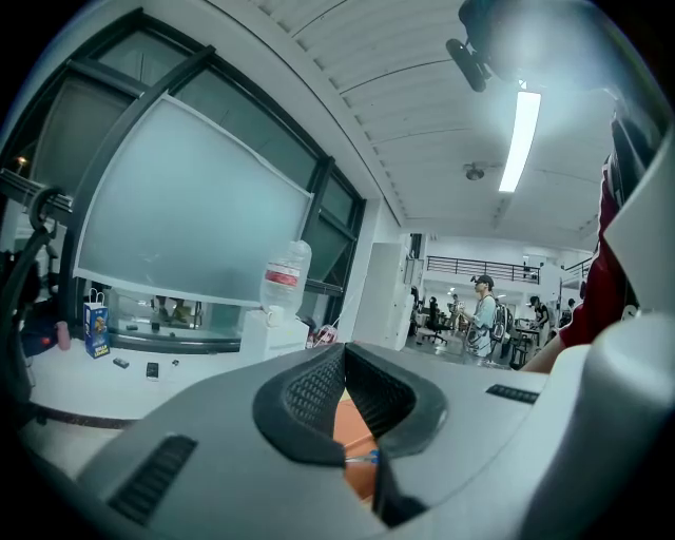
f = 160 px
measured depth of the spot at pixel column 259, row 344	0.73m
closer to camera (the spot at pixel column 255, row 294 vs the spot at pixel column 448, row 256)	the spot at pixel column 255, row 294
lens-to-spot at pixel column 403, row 213 distance	3.02m
Euclidean distance the spot at pixel column 440, row 179 to the spot at pixel column 255, row 294	2.68m
distance from camera to the spot at pixel column 390, row 261	1.98m
far object the spot at pixel column 427, row 203 vs the spot at pixel column 440, row 179	the spot at pixel column 427, row 203
